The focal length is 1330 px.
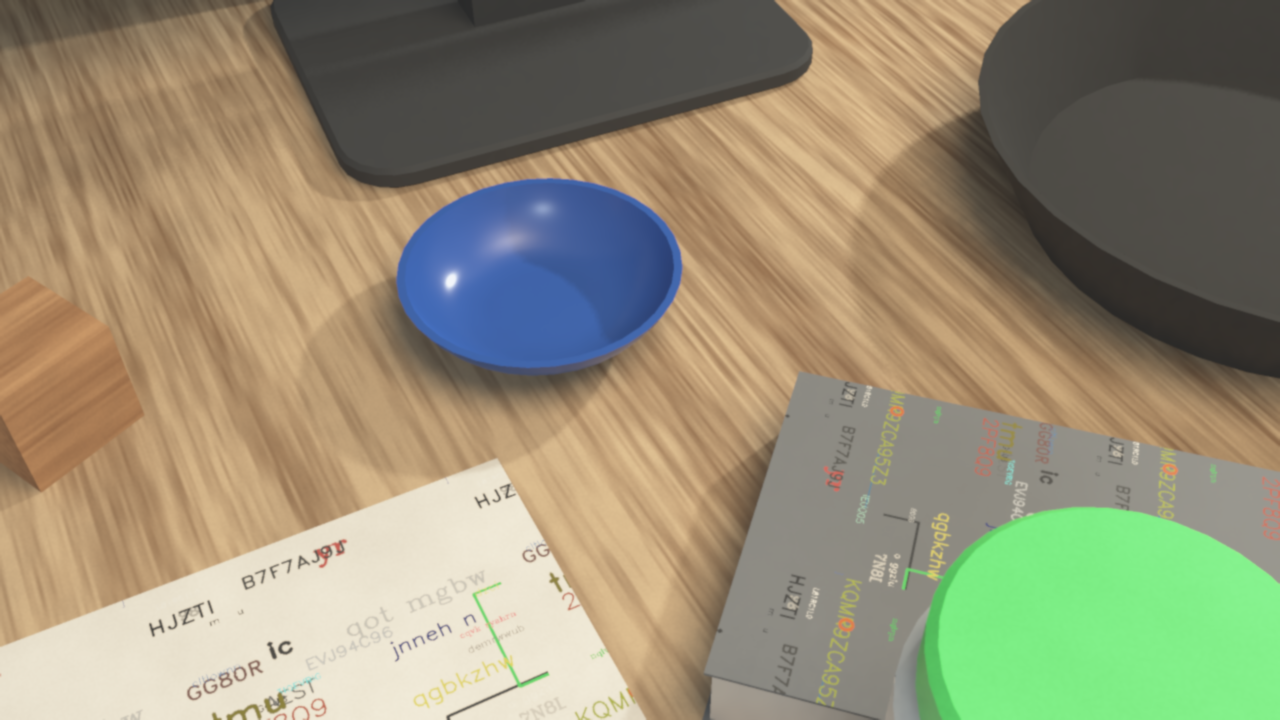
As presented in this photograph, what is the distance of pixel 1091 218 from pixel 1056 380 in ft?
0.293

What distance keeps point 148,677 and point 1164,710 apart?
287mm

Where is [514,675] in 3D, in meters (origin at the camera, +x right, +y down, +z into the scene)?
(-0.036, 0.091, 0.385)

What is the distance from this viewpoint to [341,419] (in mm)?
456

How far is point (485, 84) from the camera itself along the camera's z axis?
581mm

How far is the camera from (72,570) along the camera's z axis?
41.3 cm

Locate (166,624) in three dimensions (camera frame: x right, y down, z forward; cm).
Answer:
(-14.1, 7.9, 39.9)

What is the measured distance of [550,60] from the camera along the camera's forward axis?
0.593 metres

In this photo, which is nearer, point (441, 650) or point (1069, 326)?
point (441, 650)

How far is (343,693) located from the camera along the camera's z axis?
15.02 inches

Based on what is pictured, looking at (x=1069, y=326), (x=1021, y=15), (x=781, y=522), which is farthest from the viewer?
(x=1021, y=15)

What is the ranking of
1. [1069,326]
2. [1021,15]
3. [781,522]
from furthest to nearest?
[1021,15], [1069,326], [781,522]

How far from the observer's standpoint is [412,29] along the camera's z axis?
61.3 centimetres

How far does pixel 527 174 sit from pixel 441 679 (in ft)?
0.780

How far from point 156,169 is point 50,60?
10.9 centimetres

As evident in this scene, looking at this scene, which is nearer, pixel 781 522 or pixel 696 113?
pixel 781 522

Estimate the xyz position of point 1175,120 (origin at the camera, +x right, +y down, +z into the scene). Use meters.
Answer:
(0.227, -0.102, 0.566)

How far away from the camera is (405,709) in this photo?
37.8cm

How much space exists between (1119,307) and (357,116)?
0.315 metres

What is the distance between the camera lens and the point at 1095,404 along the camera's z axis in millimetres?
458

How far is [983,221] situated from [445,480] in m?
0.238

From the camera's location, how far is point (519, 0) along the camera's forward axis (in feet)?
2.014
